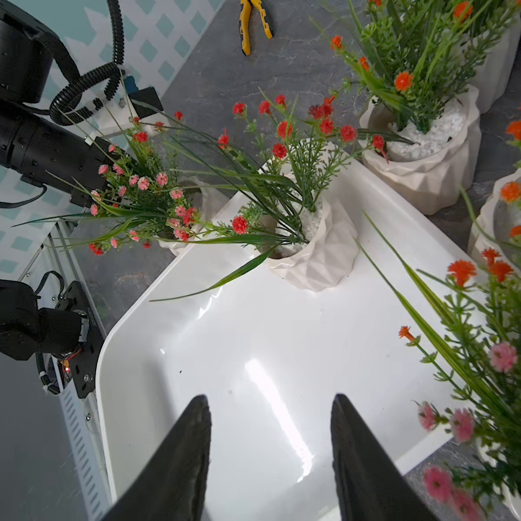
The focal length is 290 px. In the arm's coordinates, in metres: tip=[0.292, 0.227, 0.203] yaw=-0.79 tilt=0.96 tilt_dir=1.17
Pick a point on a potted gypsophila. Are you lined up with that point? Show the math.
Potted gypsophila: at (430, 167)
Where the gripper would land, going straight down: (378, 400)
Error right in the picture ~ 0.068 m
Error up in the picture ~ 0.150 m
Picture right, in the arm's axes = (cos(yaw), sin(yaw)) = (cos(-0.79), sin(-0.79)) = (0.704, -0.710)
Picture up, in the arm's axes = (-sin(yaw), cos(yaw)) = (0.710, 0.704)
Move = error right * picture right + error up * picture up = 0.068 * (0.704, -0.710) + 0.150 * (0.710, 0.704) = (0.154, 0.057) m
Target = tip + move = (0.292, 0.227) + (0.154, 0.057) = (0.446, 0.284) m
Distance to move = sqrt(0.154**2 + 0.057**2) = 0.164 m
Lined up (within 0.02 m)? 0.164 >= 0.02, so no
